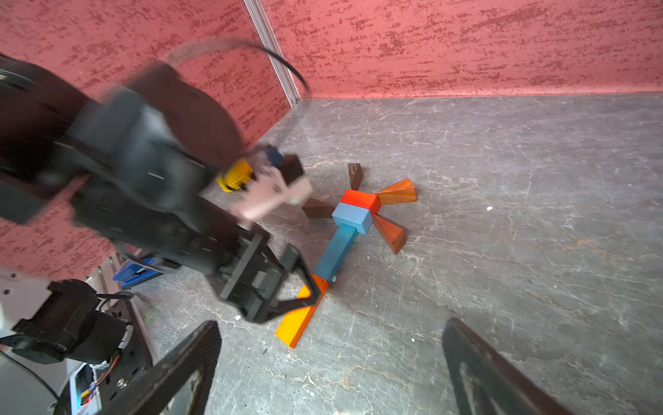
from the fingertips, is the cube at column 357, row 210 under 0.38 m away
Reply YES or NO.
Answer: YES
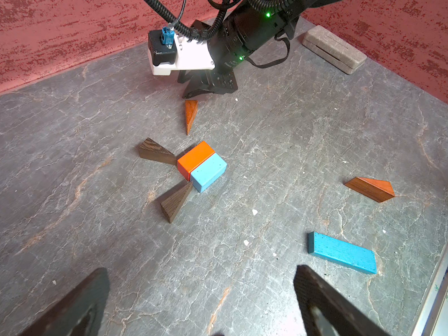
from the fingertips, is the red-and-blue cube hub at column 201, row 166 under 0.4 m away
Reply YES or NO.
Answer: YES
